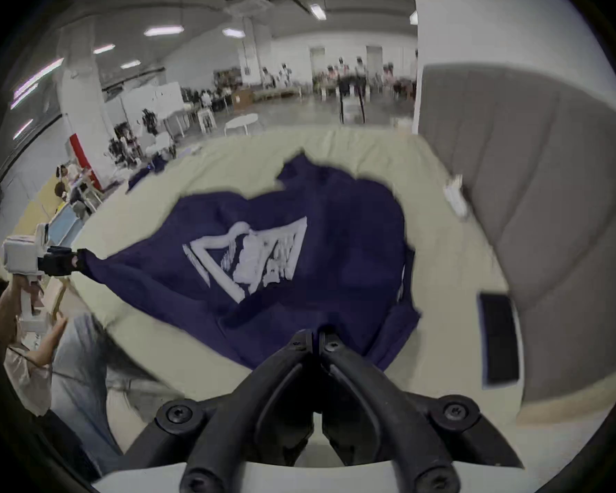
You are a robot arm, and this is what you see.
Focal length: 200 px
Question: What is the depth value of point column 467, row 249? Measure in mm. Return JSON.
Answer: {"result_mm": 286}

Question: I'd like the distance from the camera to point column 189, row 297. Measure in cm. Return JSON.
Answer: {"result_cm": 29.5}

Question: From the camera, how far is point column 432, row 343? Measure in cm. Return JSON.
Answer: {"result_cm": 20.5}

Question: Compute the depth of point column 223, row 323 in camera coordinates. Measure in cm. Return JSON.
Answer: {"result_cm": 24.7}

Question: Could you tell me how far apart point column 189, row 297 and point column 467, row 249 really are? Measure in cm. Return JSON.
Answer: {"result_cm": 50.9}

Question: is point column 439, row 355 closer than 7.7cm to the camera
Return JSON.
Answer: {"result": false}

